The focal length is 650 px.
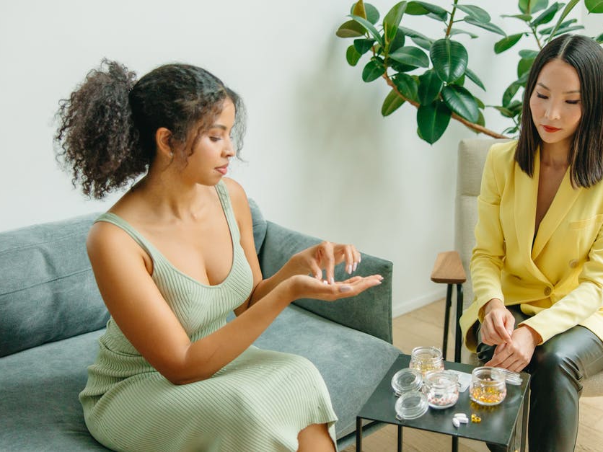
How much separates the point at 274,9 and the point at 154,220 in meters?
1.19

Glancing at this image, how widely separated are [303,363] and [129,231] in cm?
45

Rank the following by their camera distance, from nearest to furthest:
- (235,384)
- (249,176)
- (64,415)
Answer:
(235,384) → (64,415) → (249,176)

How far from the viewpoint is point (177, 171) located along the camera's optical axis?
141 cm

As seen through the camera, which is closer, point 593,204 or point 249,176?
point 593,204

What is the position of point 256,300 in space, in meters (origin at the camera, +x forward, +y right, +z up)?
(1.66, -0.11, -0.19)

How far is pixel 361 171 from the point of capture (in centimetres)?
276

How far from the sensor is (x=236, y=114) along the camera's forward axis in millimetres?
1549

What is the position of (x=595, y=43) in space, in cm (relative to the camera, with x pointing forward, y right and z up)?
(161, 74, 46)

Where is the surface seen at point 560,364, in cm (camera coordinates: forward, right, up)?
(153, 62, -33)

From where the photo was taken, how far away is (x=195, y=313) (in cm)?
144

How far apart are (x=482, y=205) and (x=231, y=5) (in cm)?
108

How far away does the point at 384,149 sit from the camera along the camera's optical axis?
2814mm

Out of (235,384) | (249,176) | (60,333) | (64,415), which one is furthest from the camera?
(249,176)

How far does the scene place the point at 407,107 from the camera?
2855mm

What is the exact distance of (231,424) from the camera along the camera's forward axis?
1247mm

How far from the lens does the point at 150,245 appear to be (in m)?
1.38

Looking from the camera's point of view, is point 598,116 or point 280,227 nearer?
point 598,116

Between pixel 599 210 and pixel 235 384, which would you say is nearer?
pixel 235 384

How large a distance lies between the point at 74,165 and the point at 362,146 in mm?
1512

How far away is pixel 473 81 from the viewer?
258 centimetres

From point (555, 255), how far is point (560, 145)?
301 mm

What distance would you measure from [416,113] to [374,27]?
626mm
